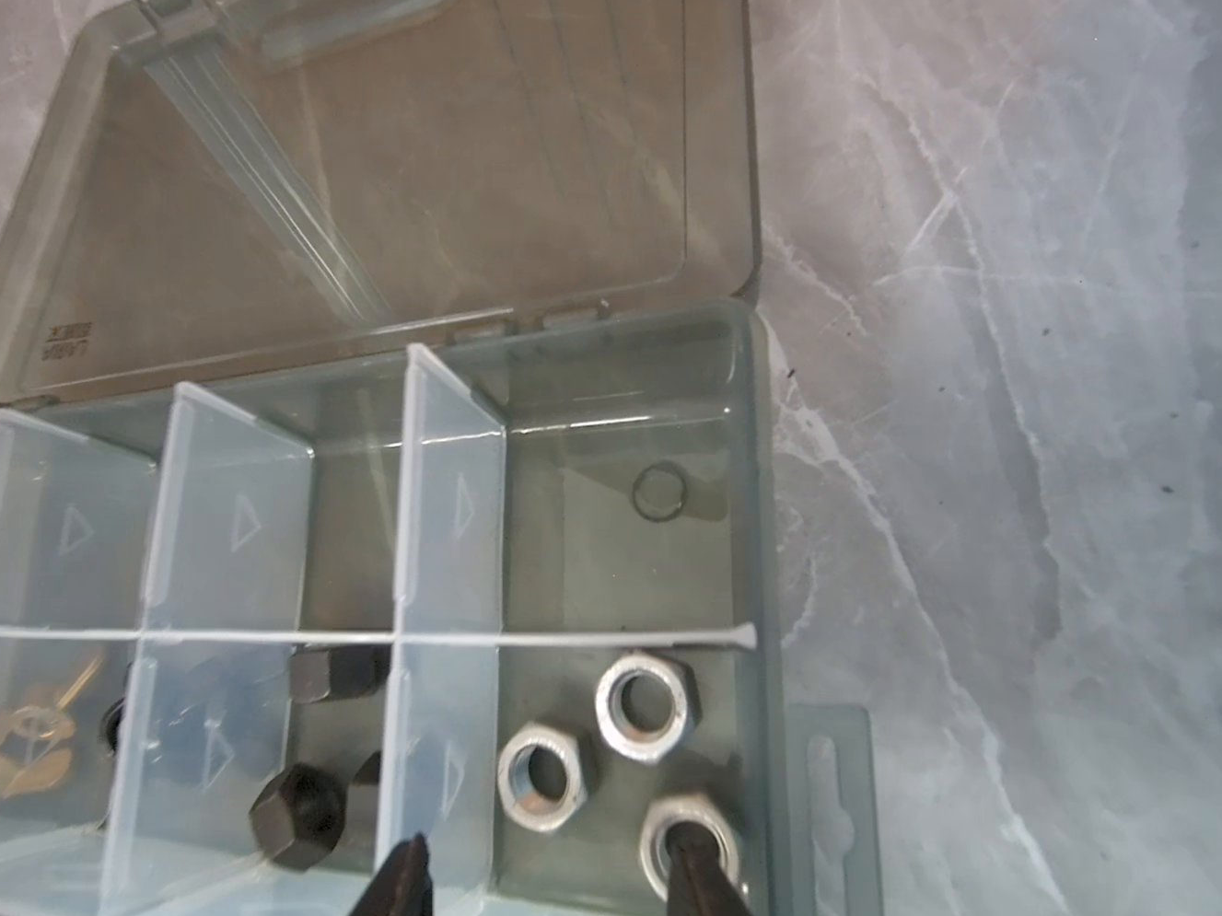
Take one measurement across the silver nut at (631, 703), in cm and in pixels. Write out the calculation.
True size ≈ 2.5 cm
Opposite edges: (596, 692), (694, 723)
Apparent size = sqrt((694 - 596)^2 + (723 - 692)^2) = 103 px
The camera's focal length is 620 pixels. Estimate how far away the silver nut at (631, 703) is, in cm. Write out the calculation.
Distance from the camera = focal length * true size / apparent size = 620 * 2.5 / 103 = 15.0 cm
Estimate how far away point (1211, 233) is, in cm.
14.6
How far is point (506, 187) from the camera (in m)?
0.213
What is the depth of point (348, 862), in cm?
17.8
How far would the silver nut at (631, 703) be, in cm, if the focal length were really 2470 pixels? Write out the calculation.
Distance from the camera = focal length * true size / apparent size = 2470 * 2.5 / 103 = 60.0 cm
